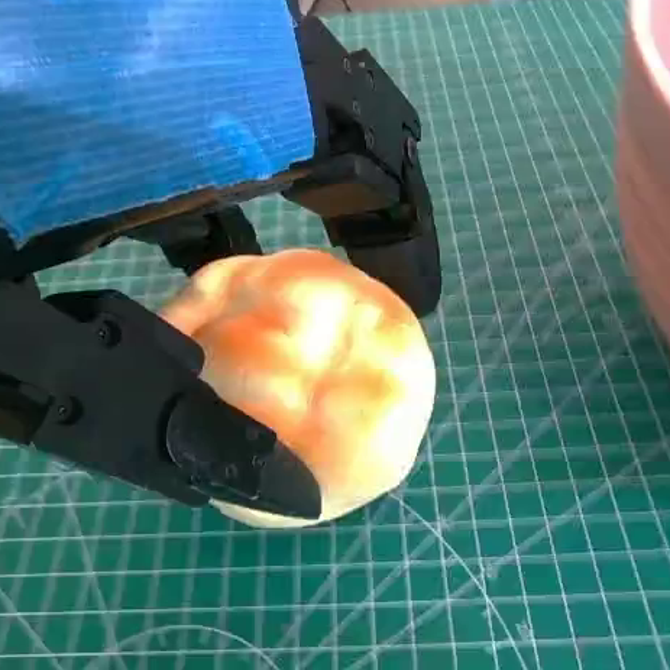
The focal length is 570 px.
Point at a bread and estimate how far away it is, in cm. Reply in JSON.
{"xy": [311, 345], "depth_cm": 12.9}
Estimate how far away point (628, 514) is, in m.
0.155
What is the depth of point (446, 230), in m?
0.224
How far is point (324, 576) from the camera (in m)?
0.151
